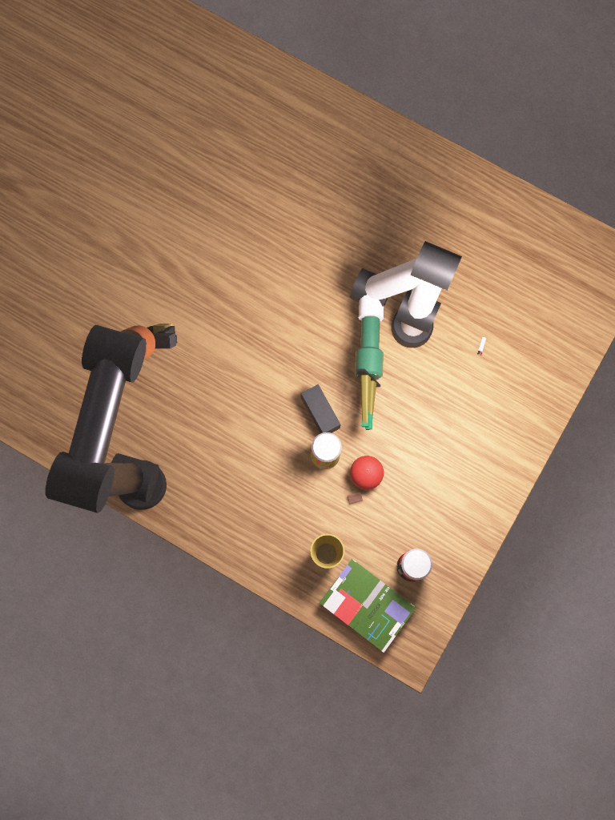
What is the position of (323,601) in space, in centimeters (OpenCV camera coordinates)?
(3.4, 42.3, 219.1)

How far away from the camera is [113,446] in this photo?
7.523ft

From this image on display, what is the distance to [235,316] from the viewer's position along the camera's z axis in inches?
92.76

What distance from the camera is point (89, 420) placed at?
172.7cm

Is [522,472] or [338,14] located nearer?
[522,472]

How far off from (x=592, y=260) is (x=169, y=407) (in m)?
1.068

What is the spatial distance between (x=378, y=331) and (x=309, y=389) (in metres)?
0.205

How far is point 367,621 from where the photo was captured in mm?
2183

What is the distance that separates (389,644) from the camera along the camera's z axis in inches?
85.56

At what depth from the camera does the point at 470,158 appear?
2.439m

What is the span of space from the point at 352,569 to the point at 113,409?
0.726m

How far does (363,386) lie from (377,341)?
0.381ft

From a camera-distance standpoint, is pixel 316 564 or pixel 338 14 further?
pixel 338 14

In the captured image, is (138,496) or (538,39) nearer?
(138,496)

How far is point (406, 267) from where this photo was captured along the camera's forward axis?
2059mm

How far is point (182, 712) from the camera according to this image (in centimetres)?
283.0

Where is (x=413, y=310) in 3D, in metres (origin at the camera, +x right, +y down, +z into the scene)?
(0.230, -0.216, 2.158)
